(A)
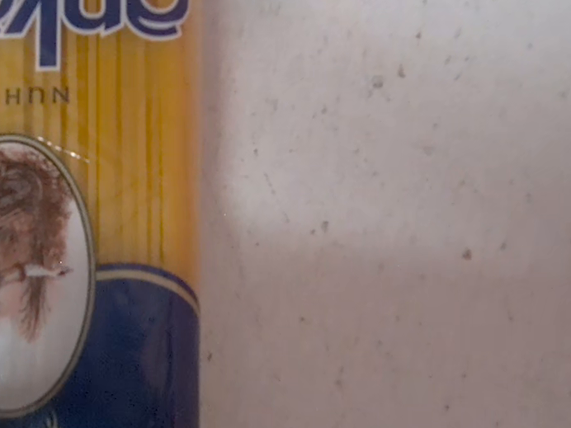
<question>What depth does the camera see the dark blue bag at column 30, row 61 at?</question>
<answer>Looking through the camera, the dark blue bag at column 30, row 61 is about 10.9 cm away.</answer>
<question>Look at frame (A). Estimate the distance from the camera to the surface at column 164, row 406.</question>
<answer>Relative to the camera, the surface at column 164, row 406 sits at a depth of 11.3 cm.</answer>
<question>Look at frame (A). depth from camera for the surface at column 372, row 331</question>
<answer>The camera sees the surface at column 372, row 331 at a depth of 15.2 cm.</answer>
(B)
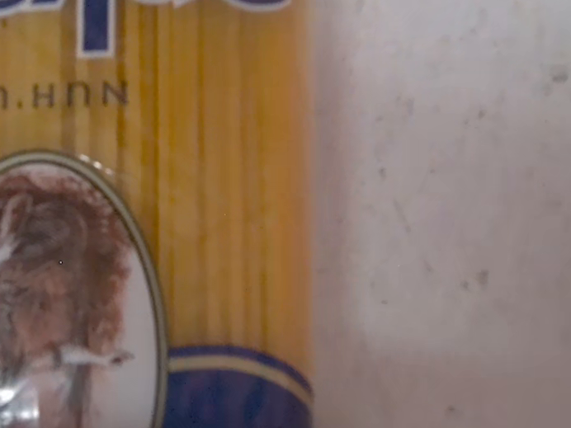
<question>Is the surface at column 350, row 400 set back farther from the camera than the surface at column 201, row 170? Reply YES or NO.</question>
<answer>YES.</answer>
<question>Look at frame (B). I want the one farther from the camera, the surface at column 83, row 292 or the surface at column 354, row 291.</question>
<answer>Between the surface at column 354, row 291 and the surface at column 83, row 292, the one that lies farther from the camera is the surface at column 354, row 291.</answer>
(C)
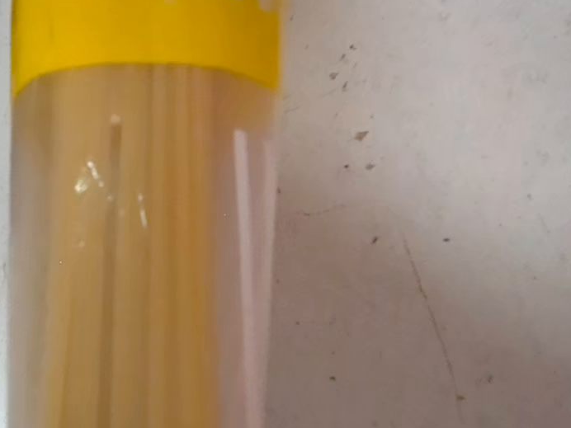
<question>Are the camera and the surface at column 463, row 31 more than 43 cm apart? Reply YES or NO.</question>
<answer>NO.</answer>
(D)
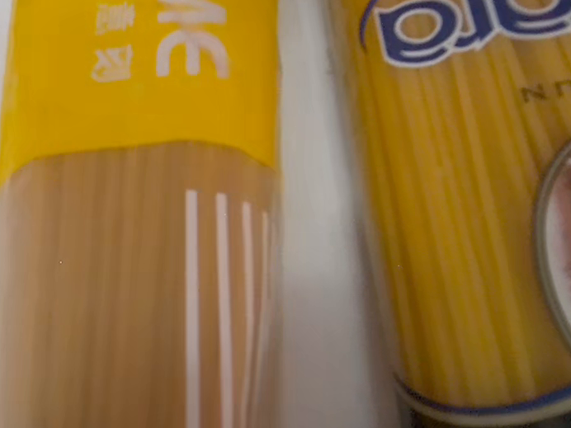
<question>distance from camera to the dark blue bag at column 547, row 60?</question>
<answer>From the lens, the dark blue bag at column 547, row 60 is about 13.6 cm away.</answer>
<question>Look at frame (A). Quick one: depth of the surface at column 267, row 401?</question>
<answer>The distance from the camera to the surface at column 267, row 401 is 14.7 cm.</answer>
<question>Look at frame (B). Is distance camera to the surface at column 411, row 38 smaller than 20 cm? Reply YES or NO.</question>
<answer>YES.</answer>
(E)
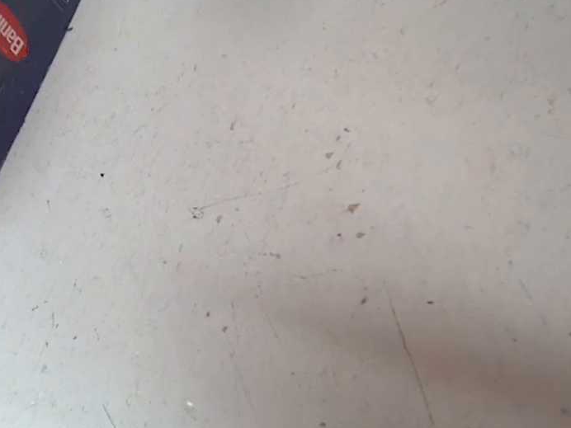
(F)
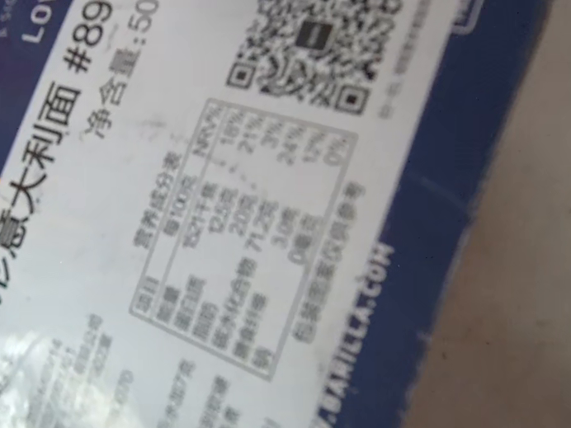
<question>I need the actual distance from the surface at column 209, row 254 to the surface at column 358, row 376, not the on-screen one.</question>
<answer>The surface at column 358, row 376 lies at a distance from the surface at column 209, row 254 of about 2.7 cm.</answer>
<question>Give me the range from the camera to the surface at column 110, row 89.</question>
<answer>In this image, the depth of the surface at column 110, row 89 is roughly 9.9 cm.</answer>
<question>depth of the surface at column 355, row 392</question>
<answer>The surface at column 355, row 392 sits 8.4 cm from the camera.</answer>
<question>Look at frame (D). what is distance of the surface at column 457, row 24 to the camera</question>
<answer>Seen from the camera, the surface at column 457, row 24 lies at a depth of 14.1 cm.</answer>
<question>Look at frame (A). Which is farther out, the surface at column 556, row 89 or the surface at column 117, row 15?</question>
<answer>Depth comparison of the surface at column 556, row 89 and the surface at column 117, row 15: the farther is the surface at column 556, row 89.</answer>
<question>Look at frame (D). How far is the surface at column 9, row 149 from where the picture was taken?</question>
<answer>The surface at column 9, row 149 sits 12.3 cm from the camera.</answer>
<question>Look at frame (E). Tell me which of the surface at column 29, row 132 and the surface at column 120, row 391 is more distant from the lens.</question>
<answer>Comparing the surface at column 120, row 391 and the surface at column 29, row 132, the more distant object is the surface at column 29, row 132.</answer>
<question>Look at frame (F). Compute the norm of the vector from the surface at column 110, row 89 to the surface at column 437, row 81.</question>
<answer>In the real scene, the surface at column 110, row 89 and the surface at column 437, row 81 are separated by 5.4 cm, point to point.</answer>
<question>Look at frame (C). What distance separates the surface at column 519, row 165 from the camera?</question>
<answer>As far as I can tell, the surface at column 519, row 165 is 19.2 cm from the camera.</answer>
